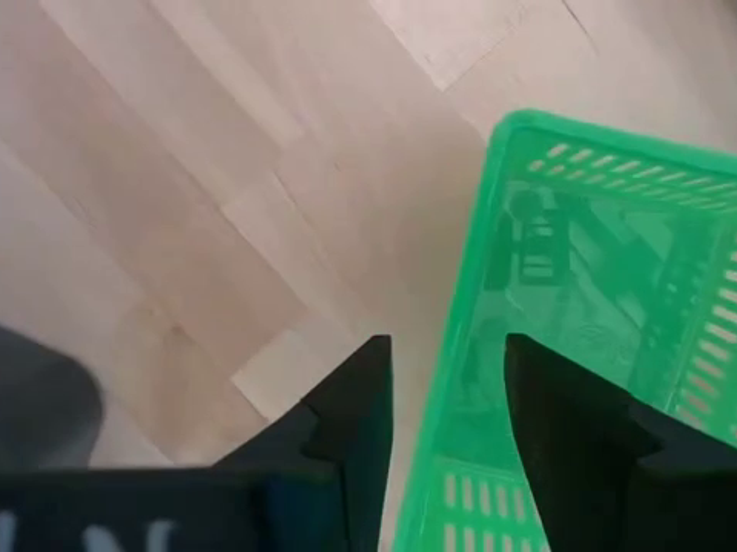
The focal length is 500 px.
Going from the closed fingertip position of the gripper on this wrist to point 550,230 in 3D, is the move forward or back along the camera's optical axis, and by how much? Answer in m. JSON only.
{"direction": "forward", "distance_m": 0.075}

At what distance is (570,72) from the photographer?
0.575 feet

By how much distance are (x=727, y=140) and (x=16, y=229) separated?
0.917 feet

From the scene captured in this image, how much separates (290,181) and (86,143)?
0.271ft

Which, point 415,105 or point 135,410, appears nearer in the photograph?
point 415,105

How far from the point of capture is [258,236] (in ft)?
0.660

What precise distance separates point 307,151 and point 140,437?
5.62 inches

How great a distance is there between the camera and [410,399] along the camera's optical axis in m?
0.203

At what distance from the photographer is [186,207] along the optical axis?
0.203 m

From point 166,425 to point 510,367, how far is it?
6.72 inches

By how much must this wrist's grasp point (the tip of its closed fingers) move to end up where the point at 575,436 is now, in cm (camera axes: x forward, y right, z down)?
(-3.7, 1.1, 0.5)

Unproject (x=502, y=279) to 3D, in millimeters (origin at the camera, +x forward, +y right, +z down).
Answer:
(188, 52, 1)

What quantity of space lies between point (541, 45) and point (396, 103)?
0.056 m

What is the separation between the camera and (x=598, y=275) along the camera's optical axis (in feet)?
0.601

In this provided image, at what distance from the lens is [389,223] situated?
0.193 metres

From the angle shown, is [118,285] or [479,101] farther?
[118,285]

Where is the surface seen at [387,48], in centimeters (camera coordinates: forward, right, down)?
(18.3, 0.7, -8.4)

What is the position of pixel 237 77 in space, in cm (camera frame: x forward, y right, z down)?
(19.2, -4.9, -7.5)

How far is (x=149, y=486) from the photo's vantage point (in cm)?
3.5

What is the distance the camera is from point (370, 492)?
71 mm

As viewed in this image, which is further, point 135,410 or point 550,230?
point 135,410

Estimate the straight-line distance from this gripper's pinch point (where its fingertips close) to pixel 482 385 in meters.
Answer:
0.096

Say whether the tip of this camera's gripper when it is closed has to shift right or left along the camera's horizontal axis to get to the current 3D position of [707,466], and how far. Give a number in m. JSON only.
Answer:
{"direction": "right", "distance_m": 0.019}

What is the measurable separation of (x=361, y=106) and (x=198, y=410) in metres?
0.142

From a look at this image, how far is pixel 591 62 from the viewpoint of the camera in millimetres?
174
